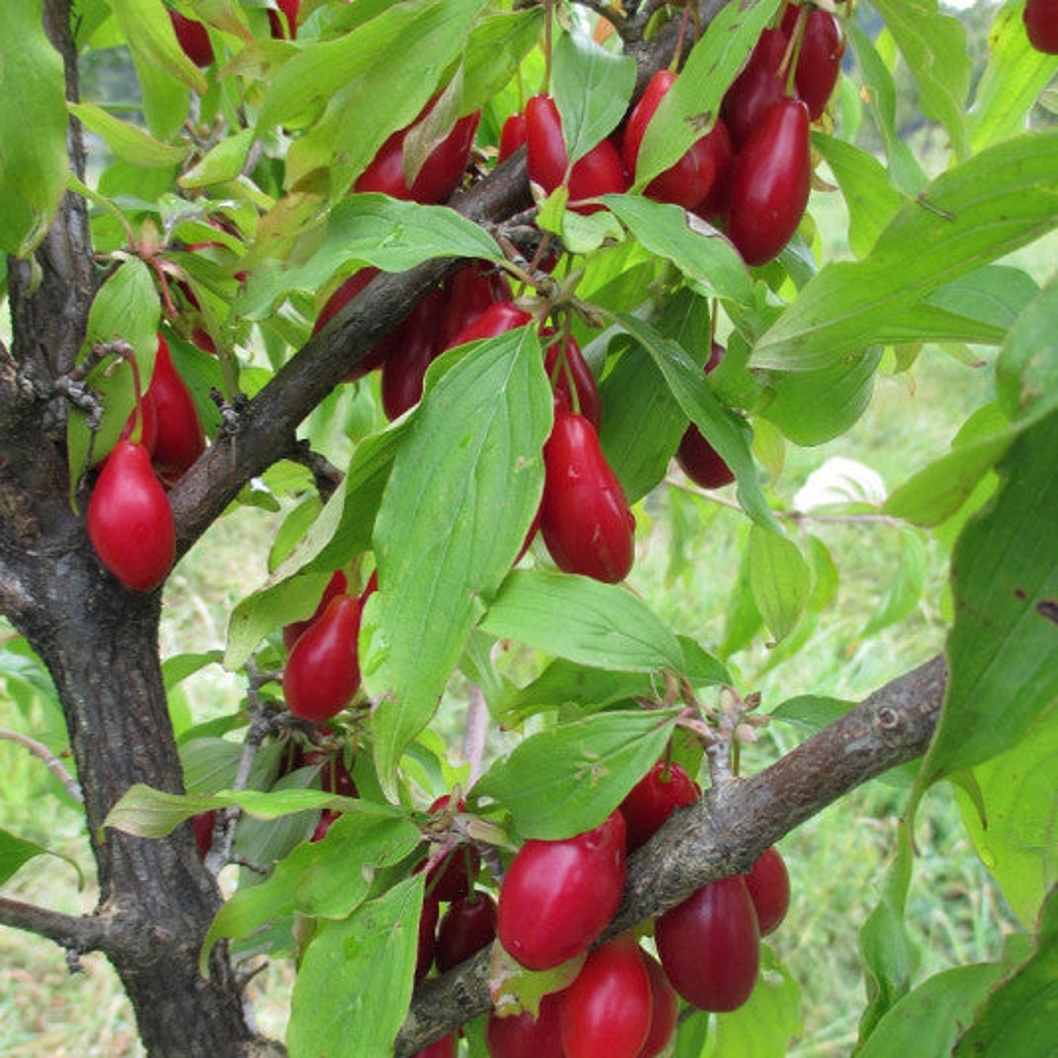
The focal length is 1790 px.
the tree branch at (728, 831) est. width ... 1.2 cm
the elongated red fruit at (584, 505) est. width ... 1.3 cm
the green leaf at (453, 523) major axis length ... 6.8 cm
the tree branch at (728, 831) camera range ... 26.3 cm
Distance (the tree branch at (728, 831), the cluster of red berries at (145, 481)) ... 11.0 cm
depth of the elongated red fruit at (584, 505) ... 27.0 cm
